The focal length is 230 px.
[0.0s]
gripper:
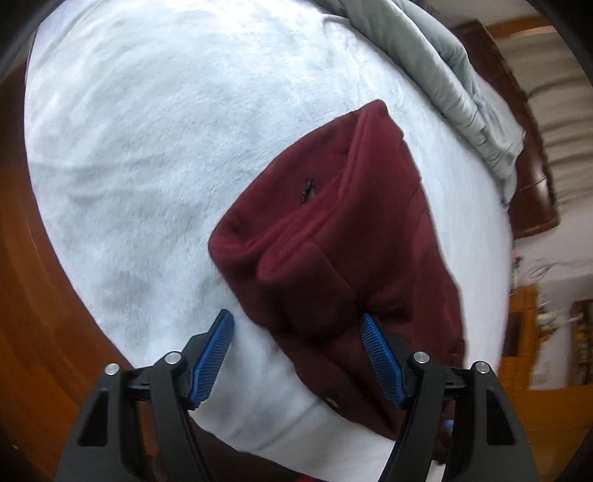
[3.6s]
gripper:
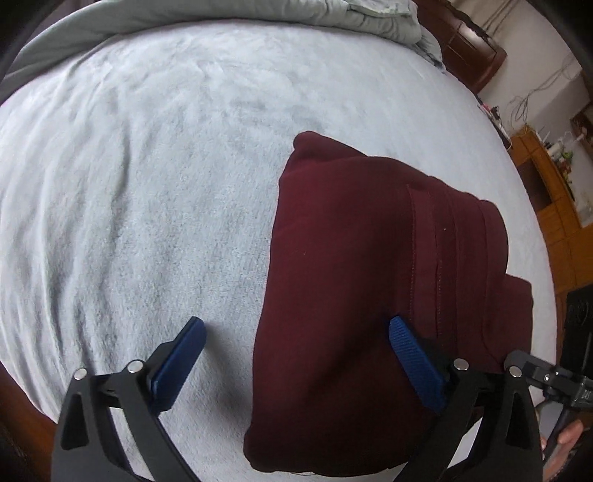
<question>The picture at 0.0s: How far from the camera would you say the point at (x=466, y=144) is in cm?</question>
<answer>The point at (x=466, y=144) has a depth from the camera of 61.9 cm.</answer>
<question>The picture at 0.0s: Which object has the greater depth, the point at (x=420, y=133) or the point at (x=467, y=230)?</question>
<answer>Between the point at (x=420, y=133) and the point at (x=467, y=230), the more distant from the lens is the point at (x=467, y=230).</answer>
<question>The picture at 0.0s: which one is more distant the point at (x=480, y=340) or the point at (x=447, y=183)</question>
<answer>Of the point at (x=480, y=340) and the point at (x=447, y=183), the one sitting further away is the point at (x=480, y=340).</answer>
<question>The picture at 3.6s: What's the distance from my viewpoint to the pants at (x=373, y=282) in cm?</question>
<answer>Looking through the camera, the pants at (x=373, y=282) is about 11.7 cm away.</answer>
